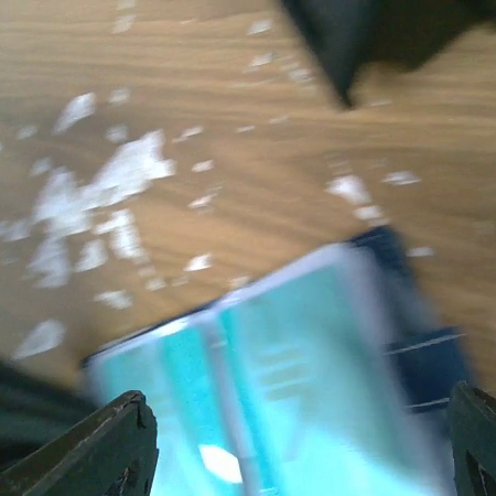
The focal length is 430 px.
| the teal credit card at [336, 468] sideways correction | 1.1 cm right. |
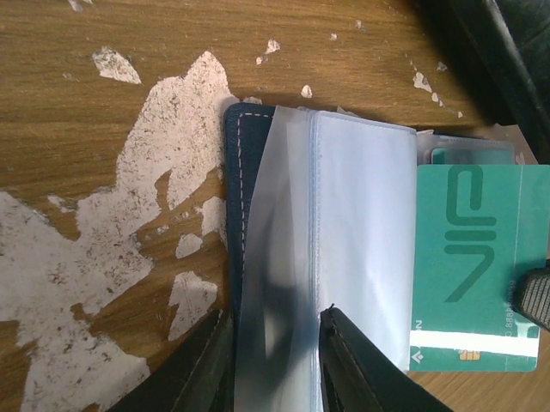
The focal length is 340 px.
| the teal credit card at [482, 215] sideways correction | 8.1 cm right. |
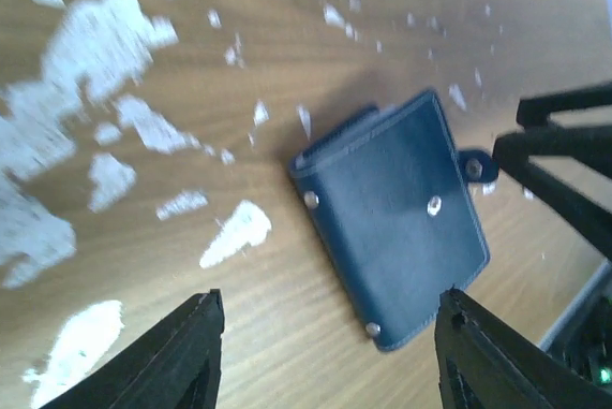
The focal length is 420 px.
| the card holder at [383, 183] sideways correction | 2.5 cm right. |
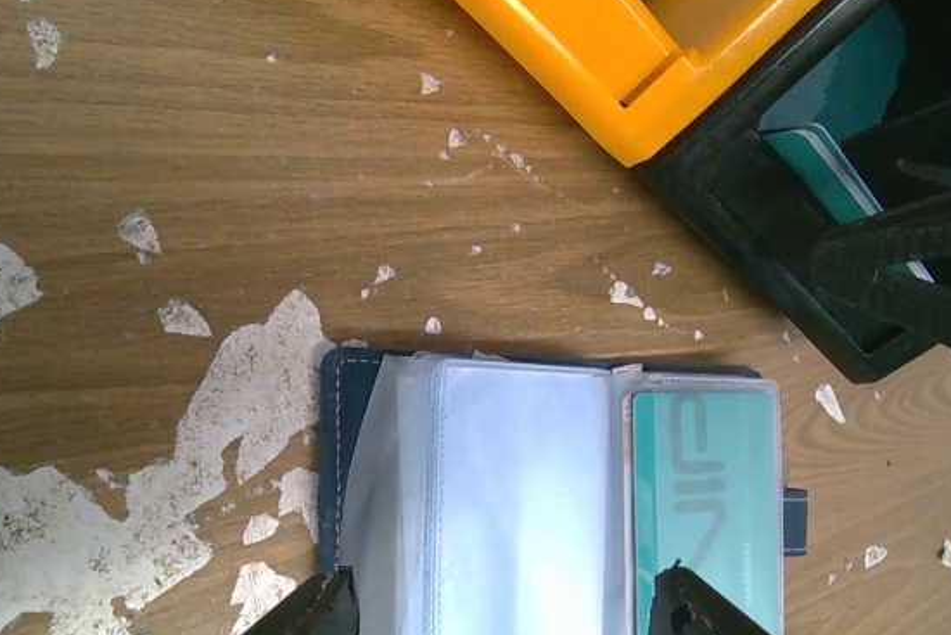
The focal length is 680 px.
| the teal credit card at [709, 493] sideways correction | 6.3 cm right. |
